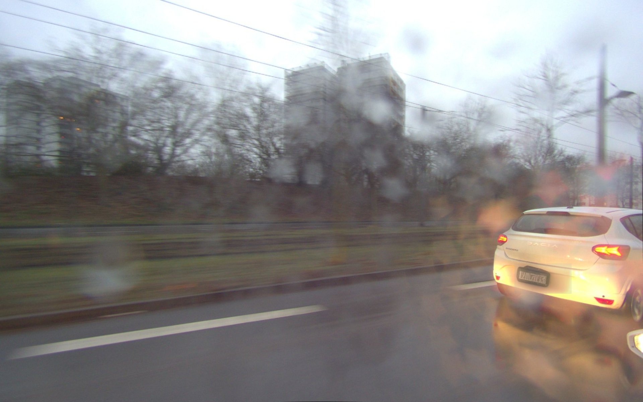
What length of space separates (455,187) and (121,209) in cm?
4675

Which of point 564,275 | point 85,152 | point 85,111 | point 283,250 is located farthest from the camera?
point 85,152

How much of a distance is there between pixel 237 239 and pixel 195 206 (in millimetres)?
16607

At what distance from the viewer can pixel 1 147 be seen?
74.5 feet

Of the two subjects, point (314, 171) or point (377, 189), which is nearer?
point (314, 171)

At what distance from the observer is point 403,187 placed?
156 ft

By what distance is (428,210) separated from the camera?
41640mm

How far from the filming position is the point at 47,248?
28.2 feet

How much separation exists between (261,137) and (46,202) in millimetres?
15711

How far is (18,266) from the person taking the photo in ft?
20.9

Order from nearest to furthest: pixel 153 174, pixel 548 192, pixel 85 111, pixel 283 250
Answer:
pixel 283 250
pixel 548 192
pixel 85 111
pixel 153 174

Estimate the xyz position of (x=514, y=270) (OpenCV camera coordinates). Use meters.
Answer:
(2.51, 0.85, 4.35)

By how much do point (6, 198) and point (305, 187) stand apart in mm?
24176

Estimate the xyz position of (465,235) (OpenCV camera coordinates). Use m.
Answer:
(6.01, 1.32, 13.98)

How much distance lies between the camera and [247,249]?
9161 millimetres

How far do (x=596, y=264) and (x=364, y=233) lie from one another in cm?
1066

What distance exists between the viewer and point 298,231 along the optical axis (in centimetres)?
1576

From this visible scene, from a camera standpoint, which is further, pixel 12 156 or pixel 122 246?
pixel 12 156

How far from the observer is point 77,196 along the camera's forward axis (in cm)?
2304

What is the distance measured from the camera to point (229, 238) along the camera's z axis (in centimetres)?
1180

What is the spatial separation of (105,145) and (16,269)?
20346 millimetres

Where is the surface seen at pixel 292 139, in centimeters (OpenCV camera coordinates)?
(-334, -659, 3518)

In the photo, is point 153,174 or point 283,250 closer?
point 283,250
